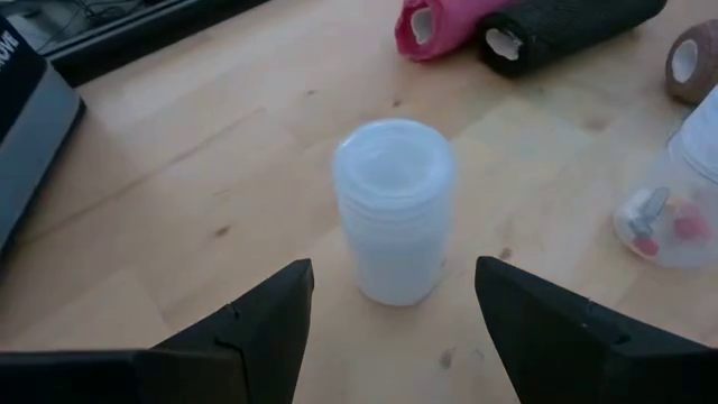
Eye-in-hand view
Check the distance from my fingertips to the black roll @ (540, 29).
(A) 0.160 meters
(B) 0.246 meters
(A) 0.160 meters
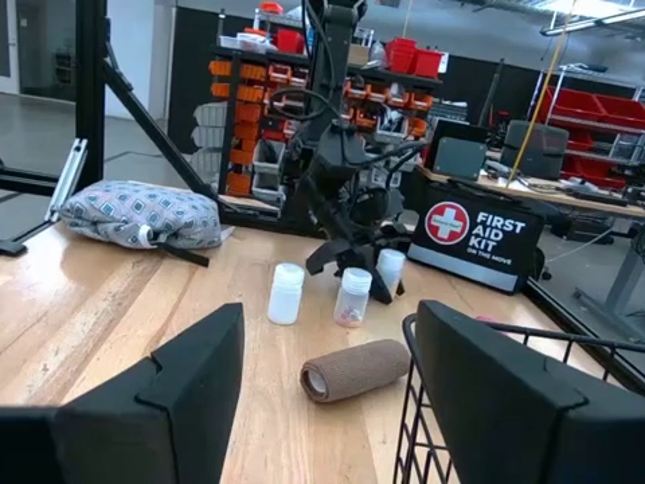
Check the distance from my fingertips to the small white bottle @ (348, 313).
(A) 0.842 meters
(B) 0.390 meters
(B) 0.390 meters
